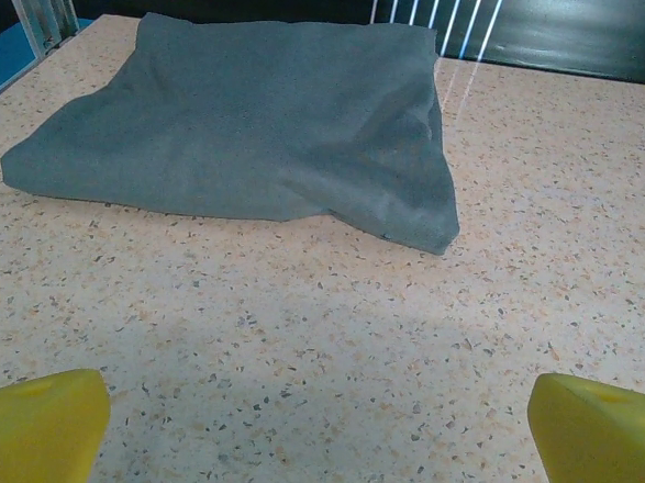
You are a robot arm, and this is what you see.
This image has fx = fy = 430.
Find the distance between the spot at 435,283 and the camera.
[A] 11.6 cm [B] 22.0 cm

B

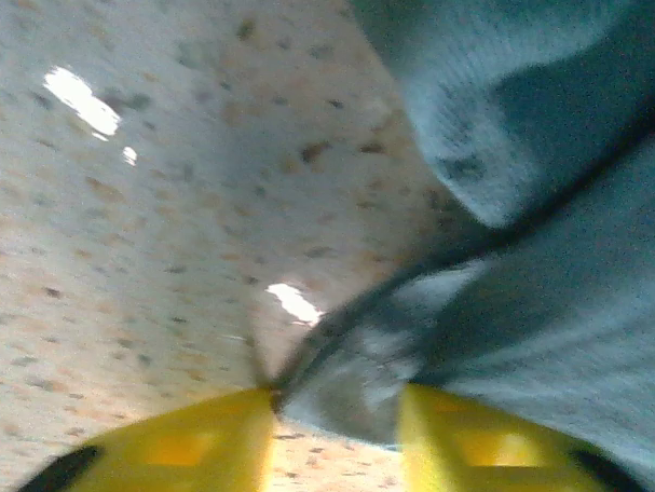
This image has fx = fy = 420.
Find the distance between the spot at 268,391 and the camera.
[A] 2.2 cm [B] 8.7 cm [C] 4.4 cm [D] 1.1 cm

B

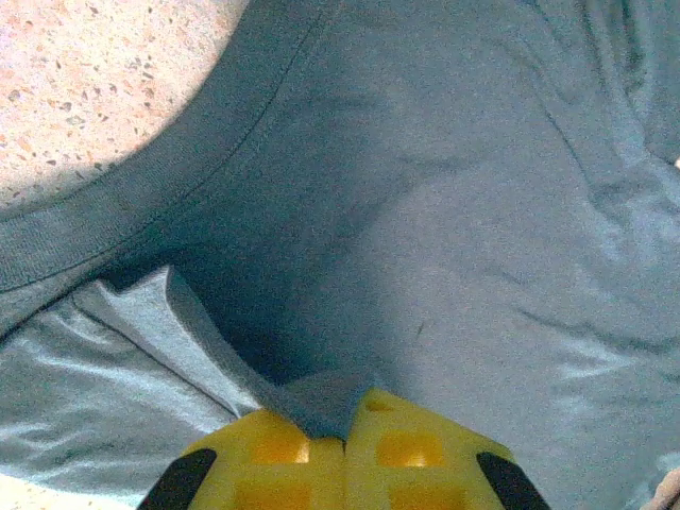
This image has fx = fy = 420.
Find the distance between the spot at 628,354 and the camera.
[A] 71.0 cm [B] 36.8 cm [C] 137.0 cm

B

